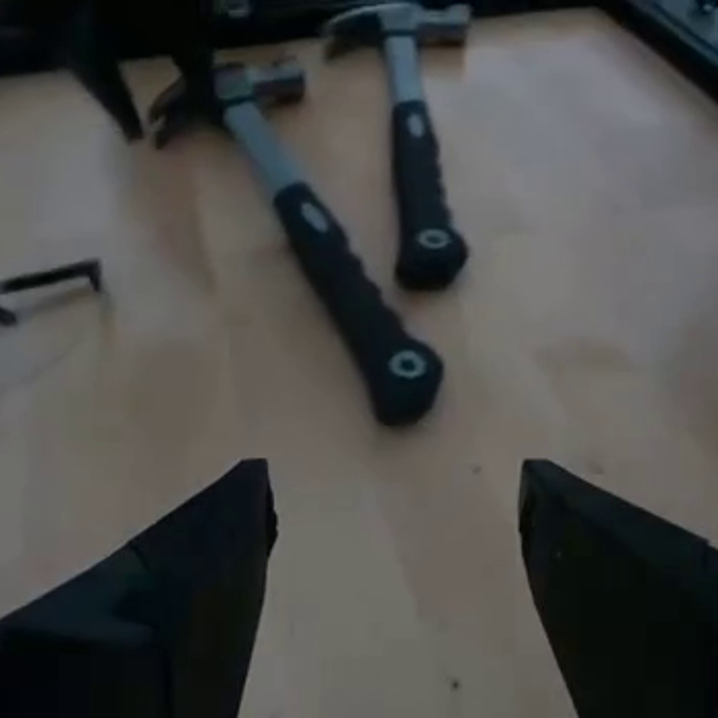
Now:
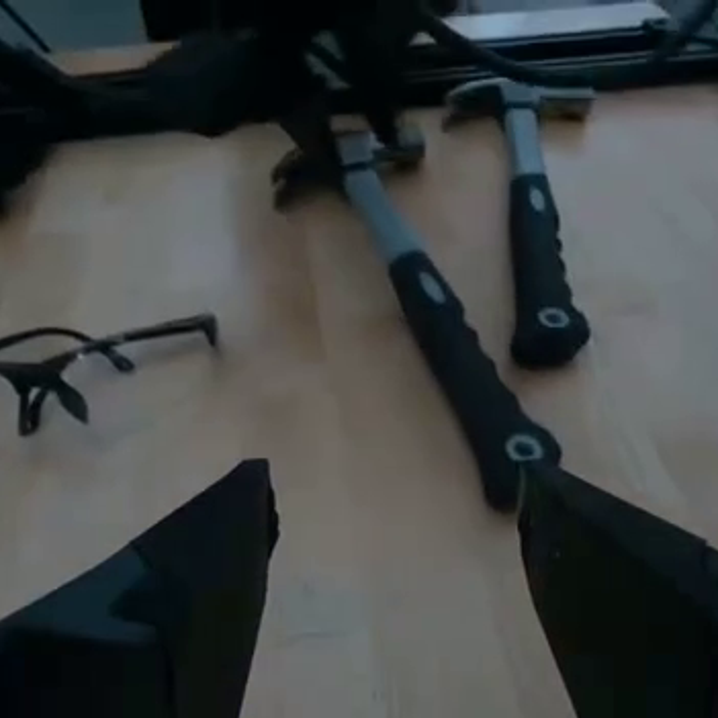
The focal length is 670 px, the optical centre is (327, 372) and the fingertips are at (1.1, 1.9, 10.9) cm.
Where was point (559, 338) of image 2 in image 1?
[441, 258]
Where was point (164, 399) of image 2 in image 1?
[50, 348]
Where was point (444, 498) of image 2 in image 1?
[337, 421]
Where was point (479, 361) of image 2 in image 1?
[364, 286]
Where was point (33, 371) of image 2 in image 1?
out of view
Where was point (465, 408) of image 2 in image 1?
[353, 332]
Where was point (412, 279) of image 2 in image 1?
[296, 210]
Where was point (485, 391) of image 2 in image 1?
[371, 315]
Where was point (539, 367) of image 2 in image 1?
[423, 287]
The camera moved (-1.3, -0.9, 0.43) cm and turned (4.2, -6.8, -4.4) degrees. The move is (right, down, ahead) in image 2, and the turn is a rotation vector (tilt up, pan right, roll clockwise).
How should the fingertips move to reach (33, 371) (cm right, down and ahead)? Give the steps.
Match in image 1: out of view, so can't triangulate
Depth by eye ≈ 27.0 cm
Right of the camera = (x - centre x) · depth / focal length = (33 - 327) · 27.0 / 670 = -11.8 cm
Down from the camera = (y - centre y) · depth / focal length = (371 - 372) · 27.0 / 670 = 0.0 cm
From the fingertips = (right, down, depth) - fingertips = (-11.8, 0.0, 27.0) - (1.1, 1.9, 10.9) = (-12.9, -1.9, 16.1) cm
If I closed now, would that point be between the fingertips? no
